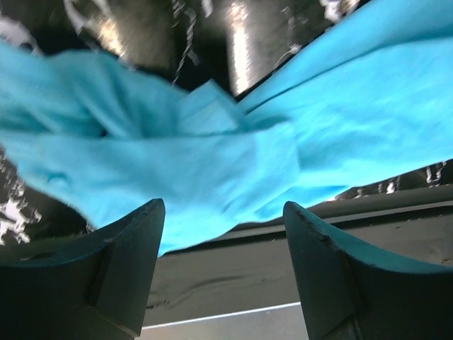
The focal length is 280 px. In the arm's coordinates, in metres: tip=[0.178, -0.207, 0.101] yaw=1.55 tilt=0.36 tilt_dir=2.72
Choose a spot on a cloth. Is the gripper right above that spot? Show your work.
Cloth: at (213, 156)
Spot straight below the gripper: (215, 171)
Gap right in the image: about -0.001 m
Gap up in the image: about 0.009 m
Image right, in the arm's axes = (cos(yaw), sin(yaw)) = (cos(1.55), sin(1.55)) = (0.021, 1.000)
Image up, in the arm's axes = (-sin(yaw), cos(yaw)) = (-1.000, 0.021)
Move = gap right * image right + gap up * image up = -0.001 * (0.021, 1.000) + 0.009 * (-1.000, 0.021) = (-0.009, -0.001) m
Target = tip + move = (0.178, -0.207) + (-0.009, -0.001) = (0.169, -0.208) m
Length of the move = sqrt((-0.009)^2 + (-0.001)^2) = 0.009 m
Lined up (within 0.02 m)? 0.009 < 0.02, so yes
